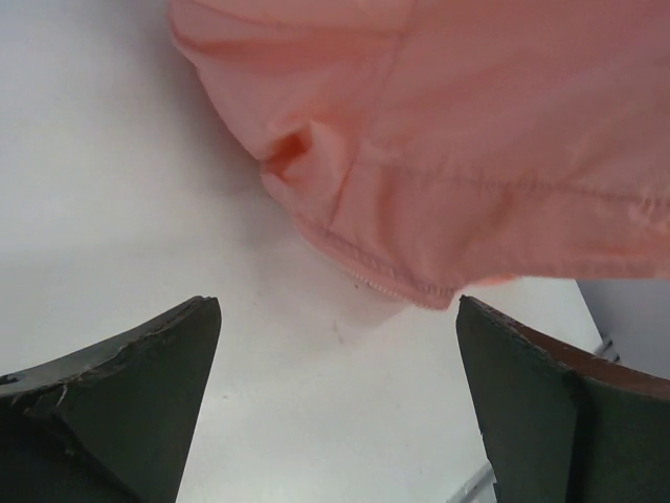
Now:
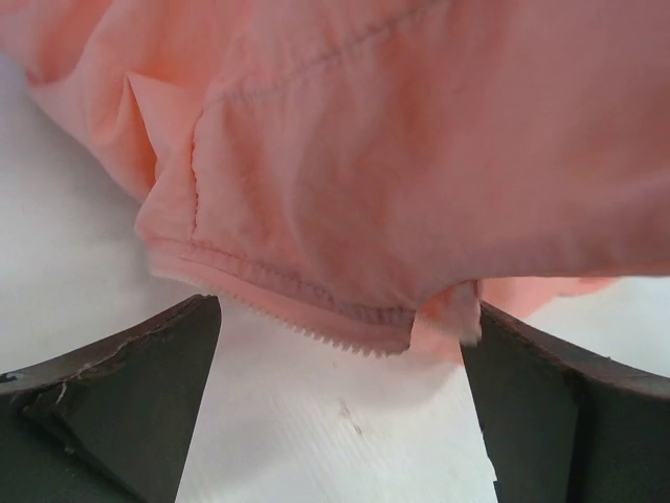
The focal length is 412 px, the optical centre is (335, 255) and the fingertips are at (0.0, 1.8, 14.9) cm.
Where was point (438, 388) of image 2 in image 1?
[390, 317]
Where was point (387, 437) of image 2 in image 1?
[357, 348]
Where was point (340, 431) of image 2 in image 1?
[331, 338]
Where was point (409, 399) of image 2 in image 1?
[372, 326]
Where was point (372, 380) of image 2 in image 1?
[352, 312]
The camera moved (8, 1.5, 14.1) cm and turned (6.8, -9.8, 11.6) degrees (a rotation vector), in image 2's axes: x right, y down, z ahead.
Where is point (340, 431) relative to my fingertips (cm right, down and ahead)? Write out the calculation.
Match in image 1: (331, 338)
Lens distortion: small
With the camera's turn undone = (331, 338) rotated by (-6.8, 9.8, -11.6) degrees = (426, 384)
Parallax in x = 426 - 340 = 86 px
Pixels from centre = 426 - 335 = 91 px
Depth = (focal length * move right - pixels from centre * move ahead) / parallax = (412 * 8 - 91 * 14.1) / 86 = (3296 - 1283.1) / 86 = 2012.9 / 86 = 23.4 cm
Right of the camera = (x - centre x) * depth / focal length = (340 - 335) * 23.4 / 412 = 0.3 cm
Down from the camera = (y - centre y) * depth / focal length = (431 - 255) * 23.4 / 412 = 10.0 cm
From the fingertips = (right, down, depth) - fingertips = (0.3, 10.0, 23.4) - (0.0, 1.8, 14.9) = (0.3, 8.2, 8.5) cm
Would closing now pinch that exact spot? no
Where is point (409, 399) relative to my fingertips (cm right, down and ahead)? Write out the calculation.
Match in image 1: (372, 326)
Lens distortion: small
With the camera's turn undone = (372, 326) rotated by (-6.8, 9.8, -11.6) degrees = (466, 364)
Parallax in x = 466 - 409 = 57 px
Pixels from centre = 466 - 335 = 131 px
Depth = (focal length * move right - pixels from centre * move ahead) / parallax = (412 * 8 - 131 * 14.1) / 57 = (3296 - 1847.1) / 57 = 1448.9 / 57 = 25.4 cm
Right of the camera = (x - centre x) * depth / focal length = (409 - 335) * 25.4 / 412 = 4.6 cm
Down from the camera = (y - centre y) * depth / focal length = (399 - 255) * 25.4 / 412 = 8.9 cm
From the fingertips = (right, down, depth) - fingertips = (4.6, 8.9, 25.4) - (0.0, 1.8, 14.9) = (4.6, 7.1, 10.5) cm
Would closing now pinch that exact spot? no
